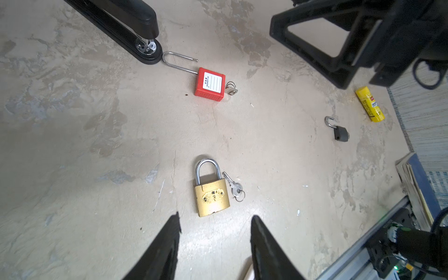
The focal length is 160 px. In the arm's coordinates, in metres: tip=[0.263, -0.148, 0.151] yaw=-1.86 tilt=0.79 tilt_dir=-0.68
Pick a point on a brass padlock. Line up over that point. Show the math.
Brass padlock: pixel (212, 195)
Going straight down, the gripper lands at: (177, 199)
Gap right in the picture ≈ 0.045 m
Gap up in the picture ≈ 0.004 m
Picture right, in the arm's axes = (cos(yaw), sin(yaw)) = (cos(-1.86), sin(-1.86)) = (-0.285, -0.958)
Picture up, in the arm's axes = (-sin(yaw), cos(yaw)) = (0.958, -0.285)
Move = gap right × picture right + gap up × picture up = 0.045 × (-0.285, -0.958) + 0.004 × (0.958, -0.285) = (-0.009, -0.044) m
Goal = tip + move = (0.263, -0.148) + (-0.009, -0.044) = (0.254, -0.192) m
Length of the move = √((-0.009)² + (-0.044)²) = 0.045 m
Lined up already (within 0.02 m)? 0.045 ≥ 0.02, so no
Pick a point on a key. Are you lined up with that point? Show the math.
Key: pixel (237, 188)
Going straight down, the gripper lands at: (177, 199)
Gap right in the picture ≈ 0.093 m
Gap up in the picture ≈ 0.012 m
Picture right, in the arm's axes = (cos(yaw), sin(yaw)) = (cos(-1.86), sin(-1.86)) = (-0.285, -0.958)
Picture up, in the arm's axes = (-sin(yaw), cos(yaw)) = (0.958, -0.285)
Move = gap right × picture right + gap up × picture up = 0.093 × (-0.285, -0.958) + 0.012 × (0.958, -0.285) = (-0.015, -0.093) m
Goal = tip + move = (0.263, -0.148) + (-0.015, -0.093) = (0.248, -0.241) m
Length of the move = √((-0.015)² + (-0.093)²) = 0.094 m
Lined up (within 0.02 m)? 0.094 ≥ 0.02, so no
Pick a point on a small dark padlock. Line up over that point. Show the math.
Small dark padlock: pixel (341, 134)
Going straight down, the gripper lands at: (177, 199)
Gap right in the picture ≈ 0.362 m
Gap up in the picture ≈ 0.115 m
Picture right, in the arm's axes = (cos(yaw), sin(yaw)) = (cos(-1.86), sin(-1.86)) = (-0.285, -0.958)
Picture up, in the arm's axes = (-sin(yaw), cos(yaw)) = (0.958, -0.285)
Move = gap right × picture right + gap up × picture up = 0.362 × (-0.285, -0.958) + 0.115 × (0.958, -0.285) = (0.007, -0.380) m
Goal = tip + move = (0.263, -0.148) + (0.007, -0.380) = (0.270, -0.528) m
Length of the move = √(0.007² + (-0.380)²) = 0.380 m
Lined up already (within 0.02 m)? 0.380 ≥ 0.02, so no
